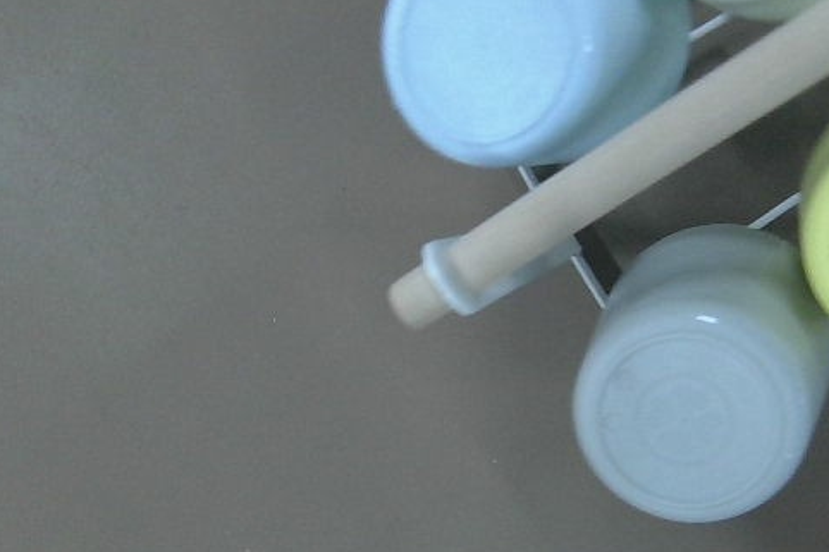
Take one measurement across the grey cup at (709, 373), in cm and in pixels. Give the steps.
Real size: about 6.2 cm
Edges: (596, 329), (819, 416)
Size in pixels = sqrt((819 - 596)^2 + (416 - 329)^2) = 239 px
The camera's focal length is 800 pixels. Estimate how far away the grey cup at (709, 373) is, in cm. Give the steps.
Distance = focal length * real size / size in pixels = 800 * 6.2 / 239 = 20.8 cm
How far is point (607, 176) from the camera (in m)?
0.194
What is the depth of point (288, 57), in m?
0.384
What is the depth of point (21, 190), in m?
0.438
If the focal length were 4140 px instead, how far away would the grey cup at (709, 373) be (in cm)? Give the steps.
Distance = focal length * real size / size in pixels = 4140 * 6.2 / 239 = 107.4 cm
